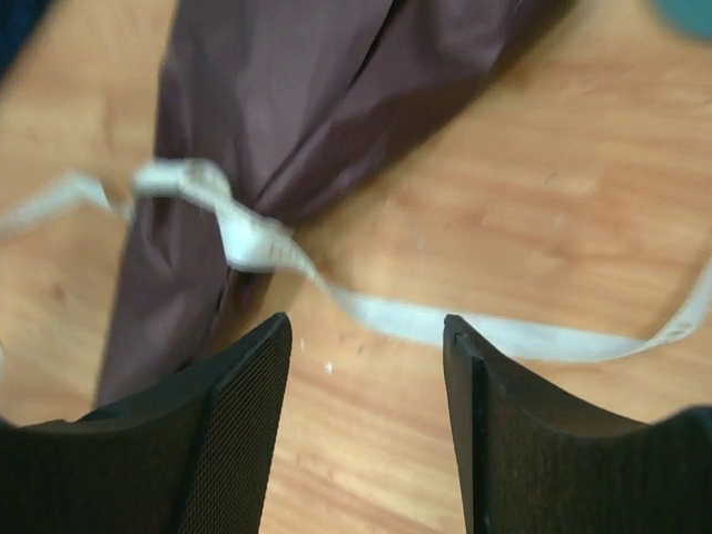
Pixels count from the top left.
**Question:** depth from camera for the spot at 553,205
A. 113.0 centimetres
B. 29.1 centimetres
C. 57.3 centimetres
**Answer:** B.

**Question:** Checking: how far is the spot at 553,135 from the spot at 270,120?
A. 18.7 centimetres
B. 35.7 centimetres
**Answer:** A.

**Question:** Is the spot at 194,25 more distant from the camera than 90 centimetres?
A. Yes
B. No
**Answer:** B.

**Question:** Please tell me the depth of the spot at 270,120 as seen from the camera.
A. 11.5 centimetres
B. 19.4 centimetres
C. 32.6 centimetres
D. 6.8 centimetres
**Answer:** C.

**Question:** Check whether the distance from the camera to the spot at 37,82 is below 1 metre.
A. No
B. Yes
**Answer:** B.

